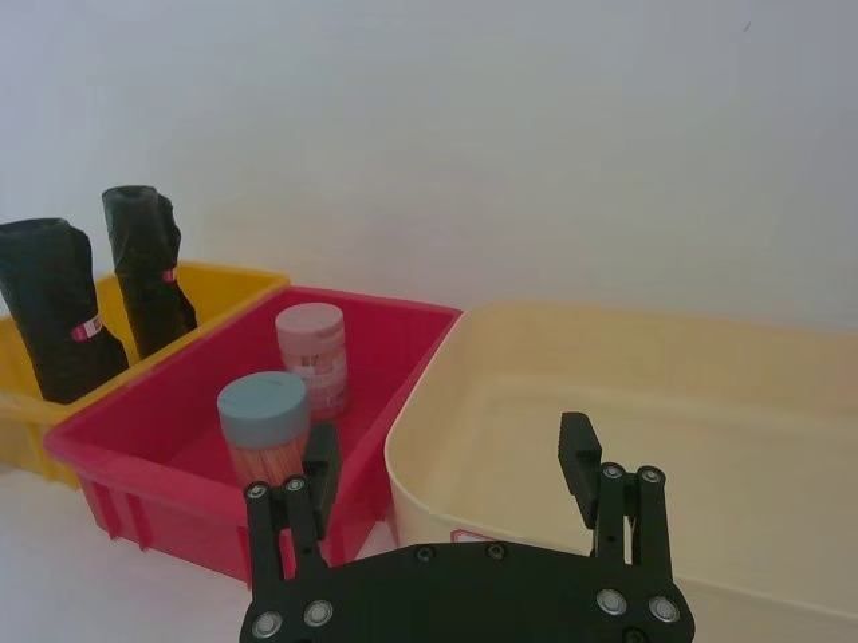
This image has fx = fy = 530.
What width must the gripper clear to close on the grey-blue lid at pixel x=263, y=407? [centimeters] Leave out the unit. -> 4.7
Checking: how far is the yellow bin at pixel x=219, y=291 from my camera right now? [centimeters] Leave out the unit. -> 52.4
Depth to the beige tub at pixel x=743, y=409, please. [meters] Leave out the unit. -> 0.411
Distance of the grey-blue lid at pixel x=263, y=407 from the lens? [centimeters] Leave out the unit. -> 28.7
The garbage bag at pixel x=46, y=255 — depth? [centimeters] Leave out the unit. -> 32.5
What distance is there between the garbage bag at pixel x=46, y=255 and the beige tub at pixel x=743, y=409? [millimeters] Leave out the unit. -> 505
